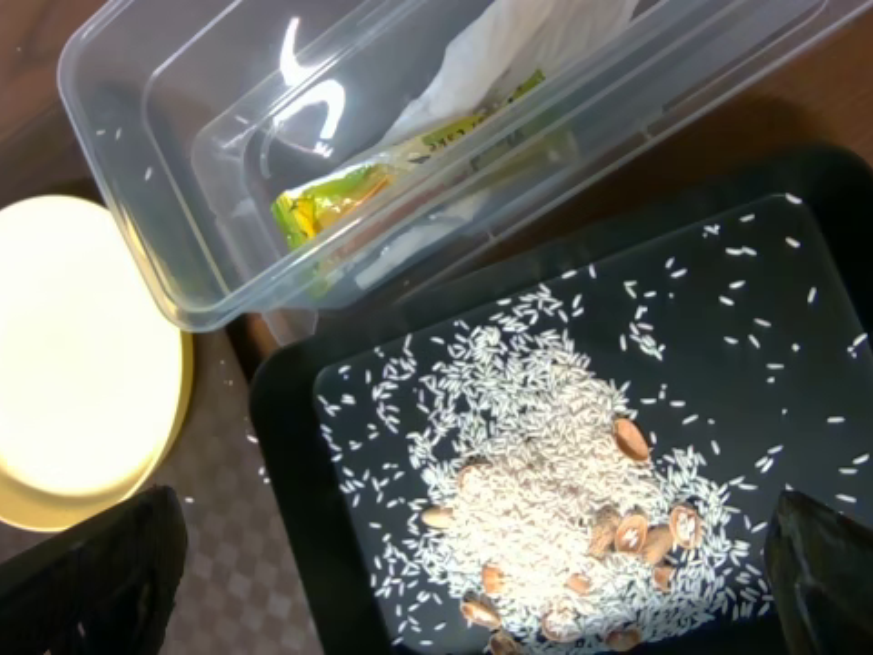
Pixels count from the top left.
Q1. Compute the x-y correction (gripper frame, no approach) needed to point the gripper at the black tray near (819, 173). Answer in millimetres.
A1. 134 millimeters right / 31 millimeters up

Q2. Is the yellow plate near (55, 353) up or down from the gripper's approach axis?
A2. Down

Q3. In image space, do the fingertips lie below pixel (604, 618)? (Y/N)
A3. N

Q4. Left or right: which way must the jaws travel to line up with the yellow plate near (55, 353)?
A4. Left

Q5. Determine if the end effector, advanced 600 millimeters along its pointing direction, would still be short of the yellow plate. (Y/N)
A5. N

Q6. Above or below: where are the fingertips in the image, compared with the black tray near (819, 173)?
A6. Below

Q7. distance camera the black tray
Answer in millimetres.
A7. 225 millimeters

